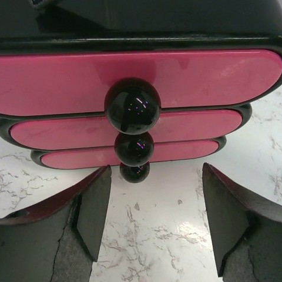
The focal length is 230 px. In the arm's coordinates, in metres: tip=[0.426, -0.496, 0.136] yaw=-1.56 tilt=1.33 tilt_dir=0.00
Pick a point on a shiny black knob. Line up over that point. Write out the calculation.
Shiny black knob: pixel (132, 105)
Where the gripper would land: (150, 205)
Offset right in the picture ≈ -0.016 m
Offset up in the picture ≈ 0.020 m
Picture right, in the arm's axes = (cos(yaw), sin(yaw)) = (cos(-1.56), sin(-1.56)) = (0.011, -1.000)
Picture up, in the arm's axes = (-sin(yaw), cos(yaw)) = (1.000, 0.011)
Move = offset right × picture right + offset up × picture up = -0.016 × (0.011, -1.000) + 0.020 × (1.000, 0.011) = (0.020, 0.016) m
Target = tip + move = (0.426, -0.496) + (0.020, 0.016) = (0.446, -0.480) m
Distance to move = √(0.020² + 0.016²) = 0.026 m
Lined up before moving (within 0.02 m)? 0.026 ≥ 0.02, so no
